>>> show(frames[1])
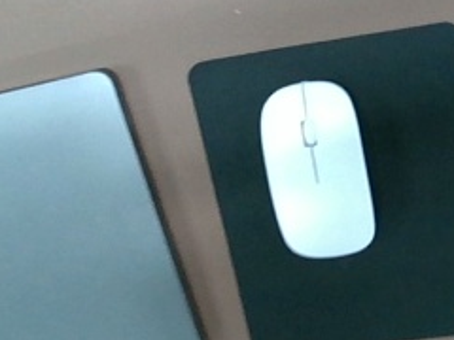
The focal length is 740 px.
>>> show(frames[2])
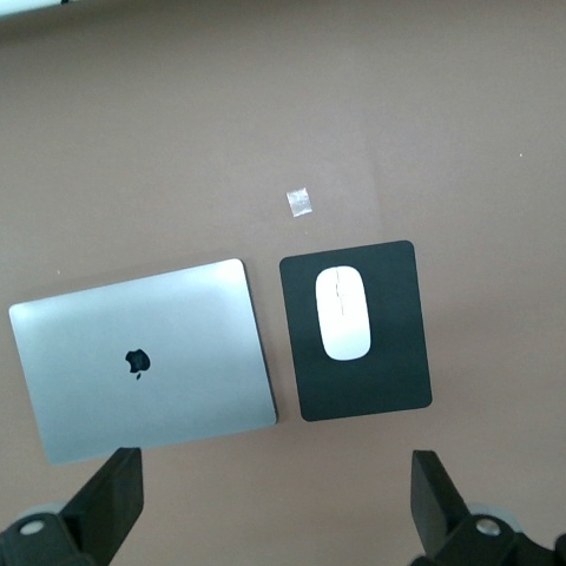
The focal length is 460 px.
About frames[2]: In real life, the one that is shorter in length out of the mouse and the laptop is the mouse.
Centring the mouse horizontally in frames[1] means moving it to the left.
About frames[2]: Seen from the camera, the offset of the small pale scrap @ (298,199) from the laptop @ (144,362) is 8in right, 8in up and 1in back.
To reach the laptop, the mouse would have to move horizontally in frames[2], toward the left.
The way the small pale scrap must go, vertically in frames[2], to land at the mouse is down.
